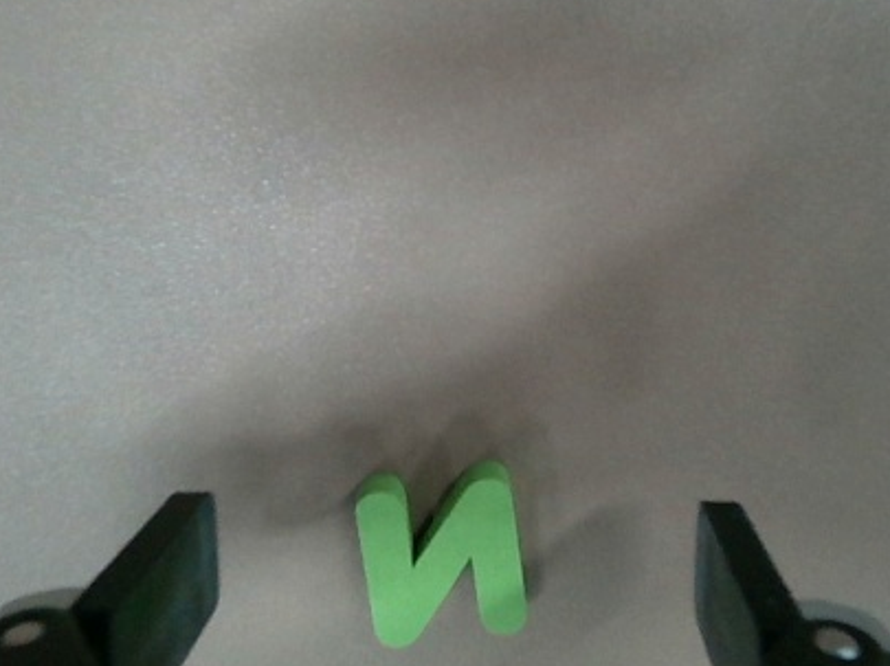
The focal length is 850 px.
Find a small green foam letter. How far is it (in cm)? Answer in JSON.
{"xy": [475, 519], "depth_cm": 16.1}
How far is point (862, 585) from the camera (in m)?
0.172
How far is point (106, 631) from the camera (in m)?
0.115
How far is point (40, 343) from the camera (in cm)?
16.2
